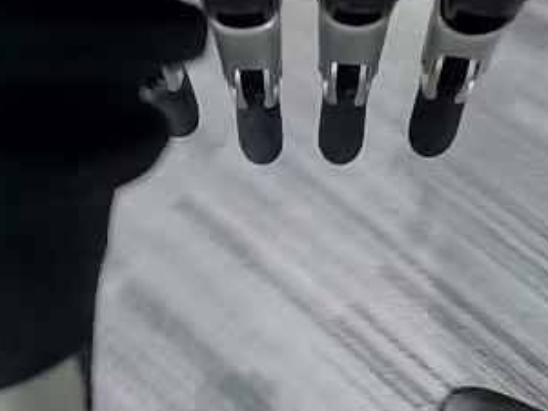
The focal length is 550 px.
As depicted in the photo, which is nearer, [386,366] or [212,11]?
[212,11]

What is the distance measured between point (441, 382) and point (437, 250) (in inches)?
5.64

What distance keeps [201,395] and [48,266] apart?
59.2 centimetres

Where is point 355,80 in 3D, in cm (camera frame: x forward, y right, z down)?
(16.5, 2.4, -3.5)

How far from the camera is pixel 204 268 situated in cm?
65.7

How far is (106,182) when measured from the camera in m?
0.064

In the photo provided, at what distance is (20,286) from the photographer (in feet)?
0.200

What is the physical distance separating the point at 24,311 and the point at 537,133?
25.10 inches

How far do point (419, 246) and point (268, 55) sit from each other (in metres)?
0.474

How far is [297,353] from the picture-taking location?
59.8 centimetres

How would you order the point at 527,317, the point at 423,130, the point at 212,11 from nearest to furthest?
the point at 212,11, the point at 423,130, the point at 527,317

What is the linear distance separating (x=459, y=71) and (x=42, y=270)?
0.437 feet

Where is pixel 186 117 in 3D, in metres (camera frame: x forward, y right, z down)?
(0.184, -0.028, -0.028)

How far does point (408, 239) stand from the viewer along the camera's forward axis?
60.5cm

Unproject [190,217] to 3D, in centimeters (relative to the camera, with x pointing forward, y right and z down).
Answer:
(68.2, -10.2, 1.6)

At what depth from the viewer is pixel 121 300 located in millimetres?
674

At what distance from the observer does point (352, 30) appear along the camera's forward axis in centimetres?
13.0

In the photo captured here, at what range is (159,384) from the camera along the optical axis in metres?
0.629

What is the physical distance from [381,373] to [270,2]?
0.501 m

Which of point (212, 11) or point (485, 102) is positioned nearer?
point (212, 11)

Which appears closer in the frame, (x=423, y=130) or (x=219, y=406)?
(x=423, y=130)

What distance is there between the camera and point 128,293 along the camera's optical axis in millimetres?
675

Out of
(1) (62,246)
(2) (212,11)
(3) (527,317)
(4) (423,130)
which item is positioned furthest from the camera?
(3) (527,317)
